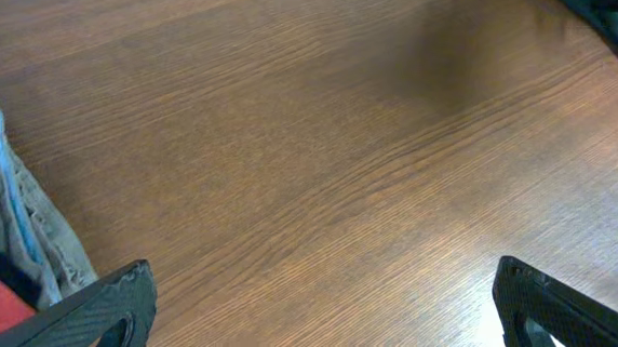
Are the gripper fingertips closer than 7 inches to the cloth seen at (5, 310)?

no

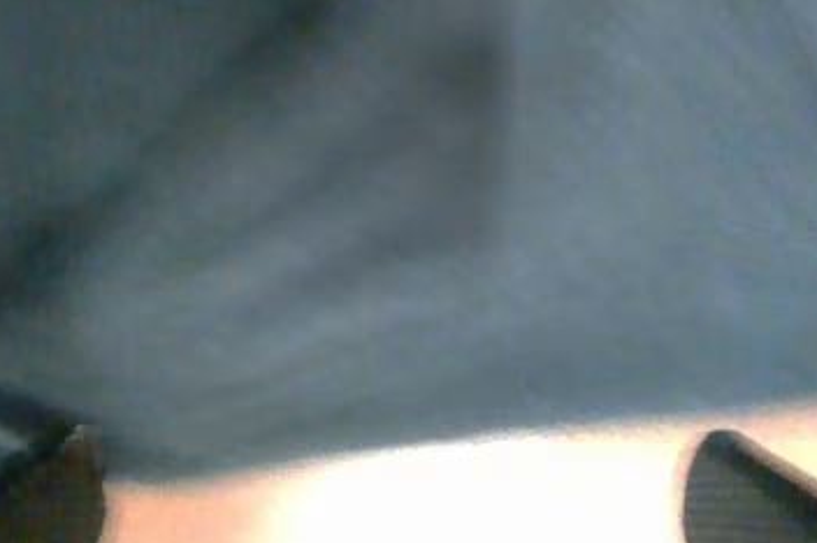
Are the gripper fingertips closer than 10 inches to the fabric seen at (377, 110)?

yes

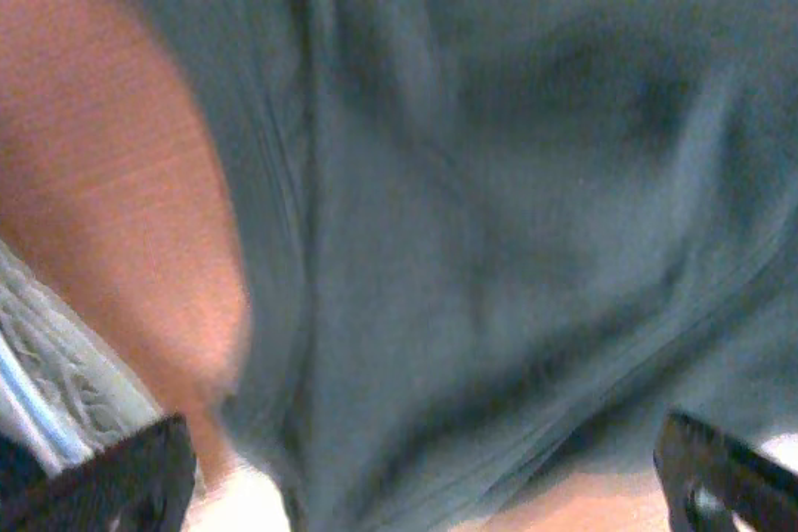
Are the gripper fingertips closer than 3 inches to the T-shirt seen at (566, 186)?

no

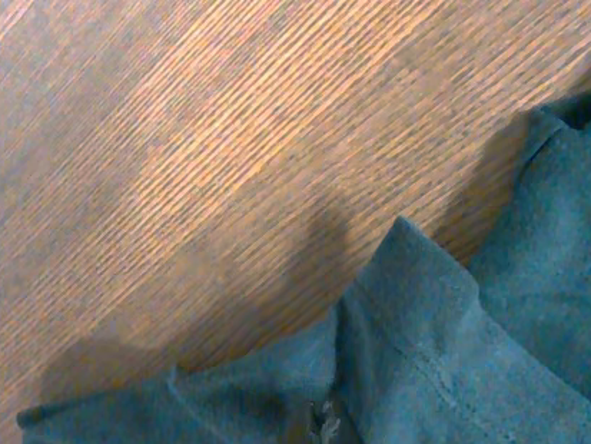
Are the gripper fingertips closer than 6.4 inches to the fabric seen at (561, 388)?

yes

